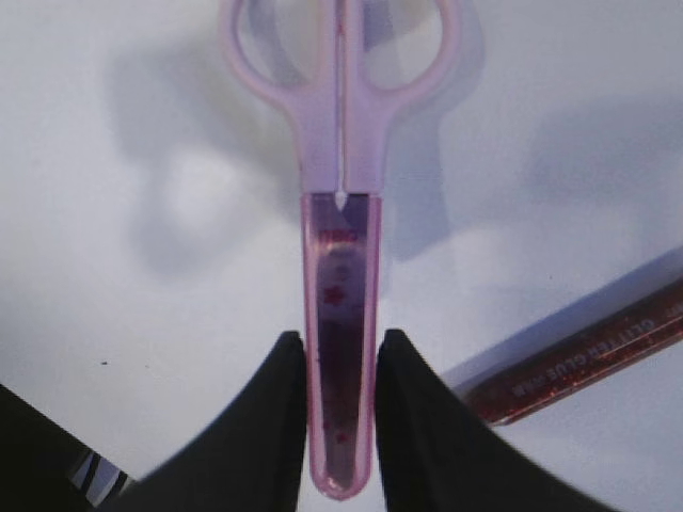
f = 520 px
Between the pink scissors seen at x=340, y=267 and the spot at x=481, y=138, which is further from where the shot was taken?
The spot at x=481, y=138
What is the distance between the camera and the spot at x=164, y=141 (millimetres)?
Approx. 140 millimetres
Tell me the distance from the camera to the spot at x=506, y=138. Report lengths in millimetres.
Approx. 140 millimetres
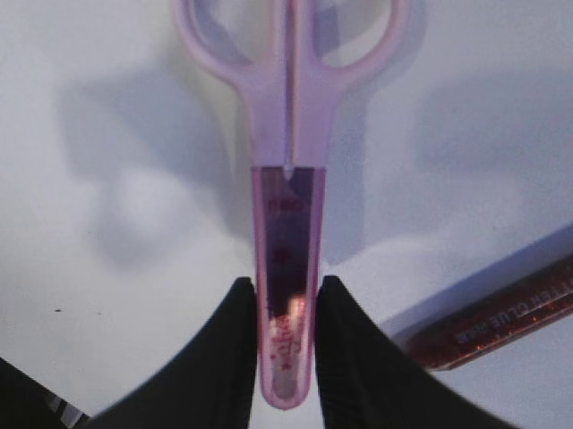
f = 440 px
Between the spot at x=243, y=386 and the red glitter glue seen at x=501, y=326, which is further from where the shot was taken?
The red glitter glue seen at x=501, y=326
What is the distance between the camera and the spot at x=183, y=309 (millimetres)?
Approx. 150 millimetres
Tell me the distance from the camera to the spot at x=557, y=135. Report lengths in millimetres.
Approx. 123 millimetres
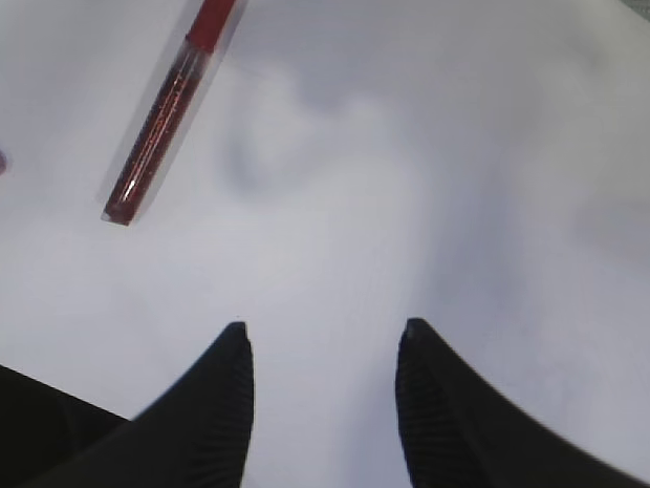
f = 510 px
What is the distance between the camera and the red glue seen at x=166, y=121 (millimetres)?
Approx. 247 millimetres
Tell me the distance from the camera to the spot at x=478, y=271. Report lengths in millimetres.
Approx. 281 millimetres
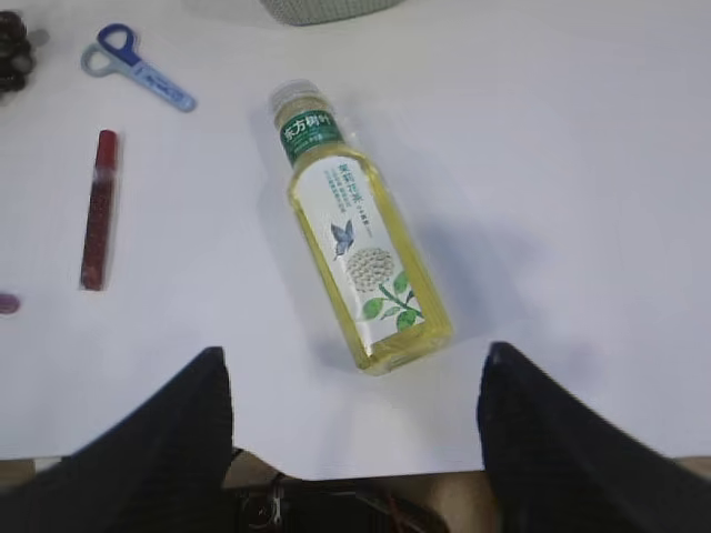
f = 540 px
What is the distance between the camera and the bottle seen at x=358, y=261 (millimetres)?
Approx. 307 millimetres
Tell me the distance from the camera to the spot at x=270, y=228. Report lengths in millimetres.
Approx. 391 millimetres
